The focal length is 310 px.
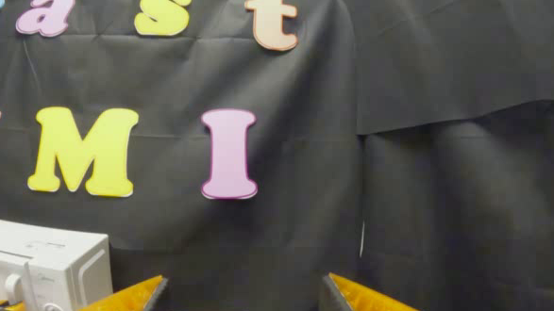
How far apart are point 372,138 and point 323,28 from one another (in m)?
0.49

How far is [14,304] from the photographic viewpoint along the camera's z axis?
0.30 meters

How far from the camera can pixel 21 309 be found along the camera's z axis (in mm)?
306

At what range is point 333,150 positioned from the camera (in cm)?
98.9

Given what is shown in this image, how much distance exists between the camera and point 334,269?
3.093 feet

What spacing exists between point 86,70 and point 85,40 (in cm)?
13.5

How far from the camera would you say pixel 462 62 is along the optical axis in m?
0.63

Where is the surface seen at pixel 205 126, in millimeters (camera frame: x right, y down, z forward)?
(-213, -99, 884)

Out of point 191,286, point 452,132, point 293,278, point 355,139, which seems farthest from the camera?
point 355,139

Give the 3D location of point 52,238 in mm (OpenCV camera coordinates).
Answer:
(-513, 222, 535)

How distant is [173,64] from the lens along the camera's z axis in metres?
0.89

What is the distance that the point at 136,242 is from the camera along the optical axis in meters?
0.77

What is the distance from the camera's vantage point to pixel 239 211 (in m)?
0.89

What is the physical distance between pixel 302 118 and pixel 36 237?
868 millimetres

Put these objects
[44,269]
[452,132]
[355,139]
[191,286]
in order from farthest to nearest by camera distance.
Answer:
[355,139] → [191,286] → [452,132] → [44,269]

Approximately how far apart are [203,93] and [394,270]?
0.84 m

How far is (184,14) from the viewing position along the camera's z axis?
913 millimetres

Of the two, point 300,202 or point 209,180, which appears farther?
point 300,202

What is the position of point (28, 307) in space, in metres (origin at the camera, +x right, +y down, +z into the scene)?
(-0.442, 0.322, 0.344)

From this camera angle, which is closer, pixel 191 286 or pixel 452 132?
pixel 452 132

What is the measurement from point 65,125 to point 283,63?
745 millimetres

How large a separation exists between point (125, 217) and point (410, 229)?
81.4 cm
